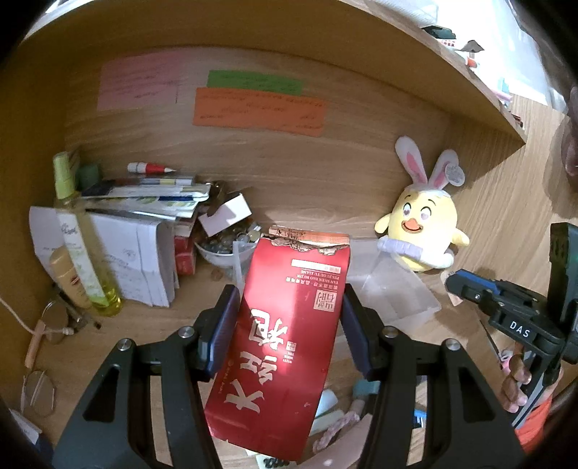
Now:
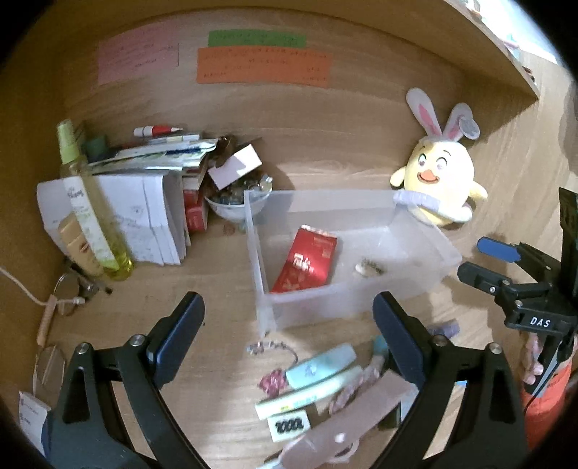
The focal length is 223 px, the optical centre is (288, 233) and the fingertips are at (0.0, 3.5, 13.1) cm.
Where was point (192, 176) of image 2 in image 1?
[183, 224]
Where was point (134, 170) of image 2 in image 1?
[128, 214]
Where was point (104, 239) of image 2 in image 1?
[95, 277]
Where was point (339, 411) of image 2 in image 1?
[322, 450]
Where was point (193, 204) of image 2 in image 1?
[183, 249]
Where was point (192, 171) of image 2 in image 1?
[184, 220]
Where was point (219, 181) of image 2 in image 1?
[209, 229]
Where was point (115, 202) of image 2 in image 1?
[108, 242]
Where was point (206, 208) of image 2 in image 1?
[195, 253]
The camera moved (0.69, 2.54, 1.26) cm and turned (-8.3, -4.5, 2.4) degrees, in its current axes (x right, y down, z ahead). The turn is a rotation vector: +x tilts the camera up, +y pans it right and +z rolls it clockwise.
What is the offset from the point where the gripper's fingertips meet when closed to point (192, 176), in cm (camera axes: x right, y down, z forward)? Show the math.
Match in image 1: (183, 224)
Lens distortion: too large to triangulate
Estimated depth ≈ 25.9 cm
Right of the camera ≈ -12.4 cm
Down from the camera ≈ -7.3 cm
Offset = (right, down, depth) - fingertips = (-12.4, -7.3, 25.9) - (0.0, 3.5, 13.1) = (-12.4, -10.8, 12.8) cm
Between the fingers? no
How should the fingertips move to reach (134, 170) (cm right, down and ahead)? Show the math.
Match in image 1: (128, 214)
Lens distortion: too large to triangulate
Estimated depth ≈ 19.5 cm
Right of the camera ≈ -17.0 cm
Down from the camera ≈ -6.9 cm
Offset = (right, down, depth) - fingertips = (-17.0, -6.9, 19.5) - (0.0, 3.5, 13.1) = (-17.0, -10.4, 6.4) cm
Between the fingers? no
